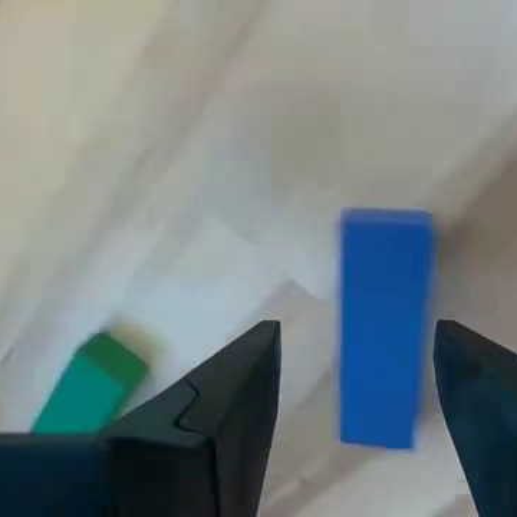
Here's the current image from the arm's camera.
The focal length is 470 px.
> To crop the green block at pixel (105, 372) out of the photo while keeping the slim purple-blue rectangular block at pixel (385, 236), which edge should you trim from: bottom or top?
bottom
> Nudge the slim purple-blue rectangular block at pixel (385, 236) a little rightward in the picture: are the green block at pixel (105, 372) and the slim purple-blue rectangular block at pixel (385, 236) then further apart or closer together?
further apart
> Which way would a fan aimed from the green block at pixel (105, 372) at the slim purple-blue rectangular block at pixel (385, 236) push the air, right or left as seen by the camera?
right
